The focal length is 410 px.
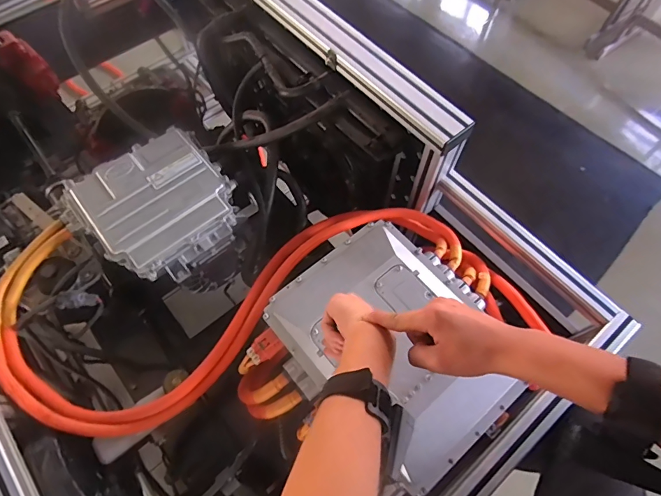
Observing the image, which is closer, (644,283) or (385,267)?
(385,267)

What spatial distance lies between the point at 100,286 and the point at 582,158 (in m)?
1.810

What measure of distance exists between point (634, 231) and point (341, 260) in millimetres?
1348

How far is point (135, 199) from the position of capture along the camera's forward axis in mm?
842

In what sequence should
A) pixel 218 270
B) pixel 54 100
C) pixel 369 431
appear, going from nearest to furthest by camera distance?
pixel 369 431, pixel 218 270, pixel 54 100

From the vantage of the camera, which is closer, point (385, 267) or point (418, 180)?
point (385, 267)

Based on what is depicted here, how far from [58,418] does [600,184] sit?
191.7 cm

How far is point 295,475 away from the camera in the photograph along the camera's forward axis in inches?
11.95

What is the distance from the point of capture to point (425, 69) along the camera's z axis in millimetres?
2119

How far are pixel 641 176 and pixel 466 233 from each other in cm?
113.5

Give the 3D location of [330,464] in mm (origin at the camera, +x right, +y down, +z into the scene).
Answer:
(0, 161, 308)

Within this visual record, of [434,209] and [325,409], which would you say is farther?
[434,209]

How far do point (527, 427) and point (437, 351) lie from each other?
1.203 feet

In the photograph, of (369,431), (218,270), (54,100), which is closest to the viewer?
(369,431)

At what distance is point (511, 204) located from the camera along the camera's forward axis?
1.934 m

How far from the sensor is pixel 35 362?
1.150 metres

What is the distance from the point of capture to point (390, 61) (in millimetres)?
808

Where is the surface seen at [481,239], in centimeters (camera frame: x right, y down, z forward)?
(34.4, -2.0, 94.6)

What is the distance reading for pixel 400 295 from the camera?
0.728 meters

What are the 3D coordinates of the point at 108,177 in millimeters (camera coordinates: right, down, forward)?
(-460, -146, 859)

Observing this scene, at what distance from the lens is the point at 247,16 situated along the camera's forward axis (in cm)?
96.7

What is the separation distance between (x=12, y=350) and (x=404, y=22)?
6.859 feet

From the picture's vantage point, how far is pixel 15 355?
790mm
